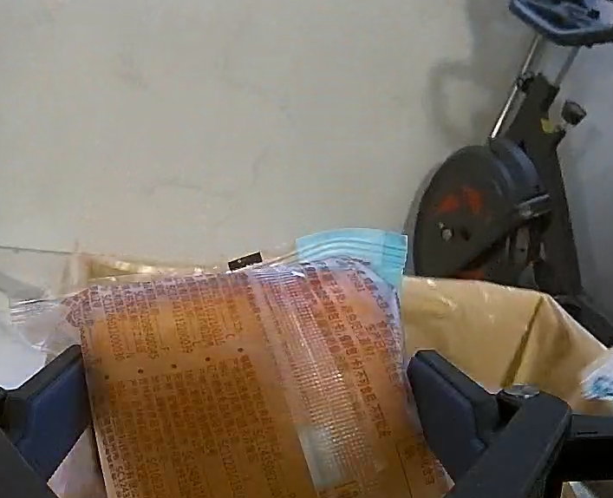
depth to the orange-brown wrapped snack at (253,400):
13 cm
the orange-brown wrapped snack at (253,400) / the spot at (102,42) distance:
142 cm
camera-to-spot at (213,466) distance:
12 cm
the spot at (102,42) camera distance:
138 cm
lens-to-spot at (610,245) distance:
145 cm
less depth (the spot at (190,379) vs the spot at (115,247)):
The spot at (190,379)
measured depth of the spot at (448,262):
157 cm
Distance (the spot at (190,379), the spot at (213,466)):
2 cm
